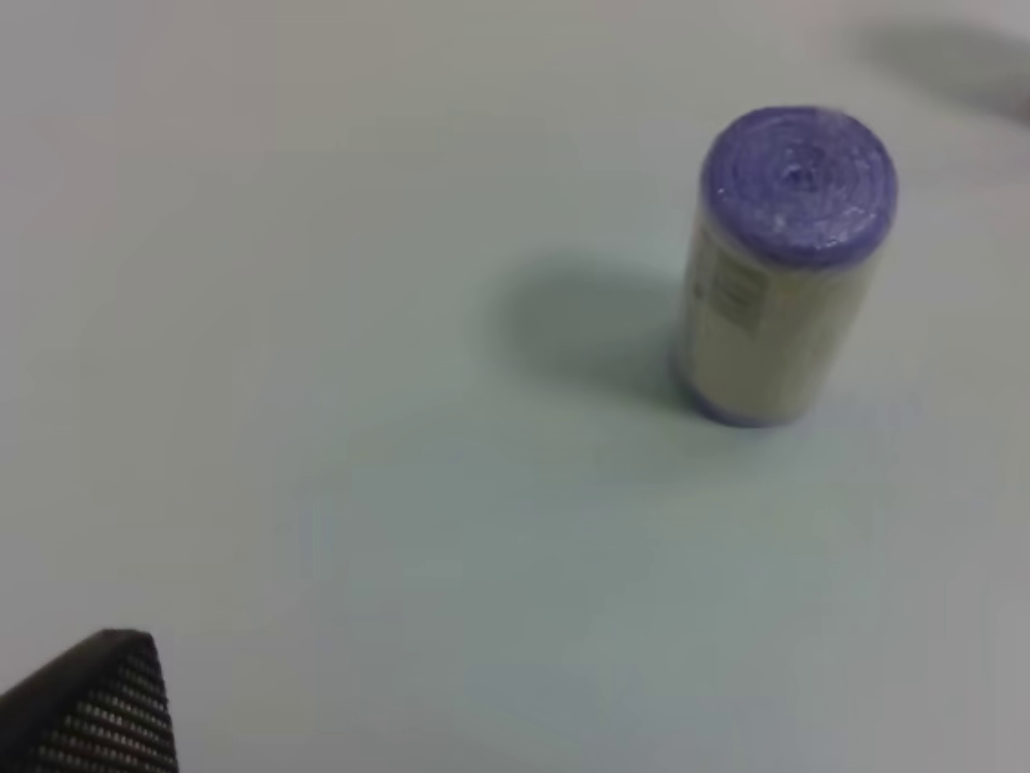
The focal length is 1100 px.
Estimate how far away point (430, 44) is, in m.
0.54
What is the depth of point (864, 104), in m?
0.53
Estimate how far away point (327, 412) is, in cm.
44.1
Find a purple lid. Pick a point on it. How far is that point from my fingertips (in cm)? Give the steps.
Where the fingertips would meet: at (619, 694), depth ≈ 12.0 cm
Purple lid: at (800, 182), depth ≈ 35.2 cm
Ahead = object depth − fingertip depth = 35.2 − 12.0 = 23.2 cm
Right of the fingertips ≈ 6.4 cm
Down from the fingertips ≈ -10.9 cm
Straight-line distance = √(ahead² + right² + down²) = √(23.2² + 6.4² + (-10.9)²) = 26.4 cm
